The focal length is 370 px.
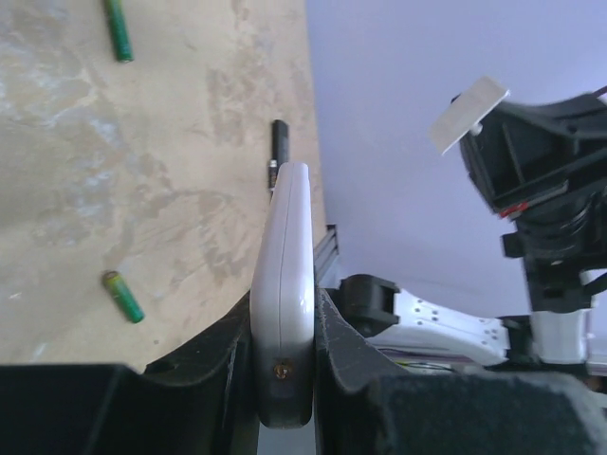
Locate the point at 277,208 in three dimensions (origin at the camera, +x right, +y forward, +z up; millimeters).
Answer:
(-12, 140, 8)

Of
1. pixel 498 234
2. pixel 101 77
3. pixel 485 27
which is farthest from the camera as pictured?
pixel 498 234

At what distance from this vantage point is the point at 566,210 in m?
0.287

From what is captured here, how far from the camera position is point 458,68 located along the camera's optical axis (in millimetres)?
674

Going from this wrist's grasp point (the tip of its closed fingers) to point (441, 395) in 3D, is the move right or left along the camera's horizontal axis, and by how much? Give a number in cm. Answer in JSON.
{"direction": "right", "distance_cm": 1.9}

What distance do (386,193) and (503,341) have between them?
359mm

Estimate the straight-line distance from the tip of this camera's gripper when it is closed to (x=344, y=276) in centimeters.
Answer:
72.8

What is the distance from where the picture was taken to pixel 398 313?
519 mm

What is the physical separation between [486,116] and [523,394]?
0.245m

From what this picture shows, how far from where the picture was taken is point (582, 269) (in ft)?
1.123

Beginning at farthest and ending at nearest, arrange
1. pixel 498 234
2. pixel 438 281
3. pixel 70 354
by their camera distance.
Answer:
1. pixel 438 281
2. pixel 498 234
3. pixel 70 354

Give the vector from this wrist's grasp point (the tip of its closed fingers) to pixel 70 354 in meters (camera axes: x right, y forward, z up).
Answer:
(-0.138, 0.076, -0.051)

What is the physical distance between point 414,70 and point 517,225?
479mm

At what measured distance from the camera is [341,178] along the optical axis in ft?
2.614

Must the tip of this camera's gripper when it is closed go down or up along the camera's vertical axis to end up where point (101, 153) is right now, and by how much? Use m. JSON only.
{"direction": "up", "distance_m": 0.077}

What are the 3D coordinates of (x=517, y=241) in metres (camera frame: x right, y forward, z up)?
(0.198, 0.349, -0.010)

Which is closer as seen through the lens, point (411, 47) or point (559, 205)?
point (559, 205)

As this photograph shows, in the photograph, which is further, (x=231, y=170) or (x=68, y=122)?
(x=231, y=170)

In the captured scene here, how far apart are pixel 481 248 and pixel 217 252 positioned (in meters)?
0.587

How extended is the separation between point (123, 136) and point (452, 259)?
0.690 metres

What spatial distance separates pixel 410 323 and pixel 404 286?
322mm

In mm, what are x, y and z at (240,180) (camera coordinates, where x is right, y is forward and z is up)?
(-82, 437, 59)

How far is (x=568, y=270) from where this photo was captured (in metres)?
0.346

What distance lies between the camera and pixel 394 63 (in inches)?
27.63

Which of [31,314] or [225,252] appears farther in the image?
[225,252]

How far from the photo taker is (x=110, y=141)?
25.6cm

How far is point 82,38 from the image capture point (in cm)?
23.5
